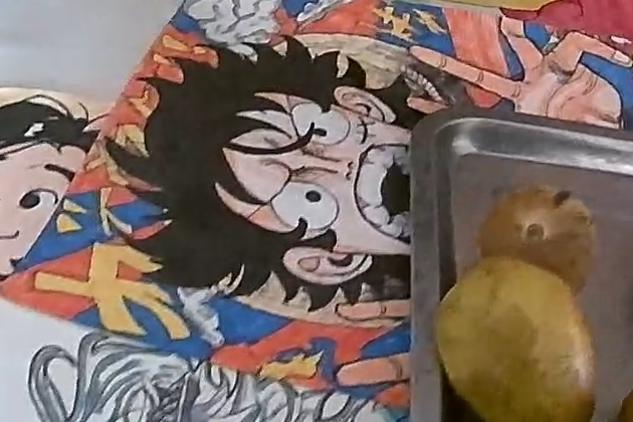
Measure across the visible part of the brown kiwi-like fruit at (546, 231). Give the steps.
True size ≈ 4.5 cm
Endpoints: (489, 210), (592, 249)
Size in the image = √((592 - 489)² + (249 - 210)²) = 110 px
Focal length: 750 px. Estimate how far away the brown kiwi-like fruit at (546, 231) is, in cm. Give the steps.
Depth = focal length · true size / size in the image = 750 · 4.5 / 110 = 30.7 cm
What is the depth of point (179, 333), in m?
0.27
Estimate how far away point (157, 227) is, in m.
0.31
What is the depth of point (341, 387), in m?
0.27
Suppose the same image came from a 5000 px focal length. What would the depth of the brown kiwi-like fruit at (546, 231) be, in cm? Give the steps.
Depth = focal length · true size / size in the image = 5000 · 4.5 / 110 = 204.5 cm
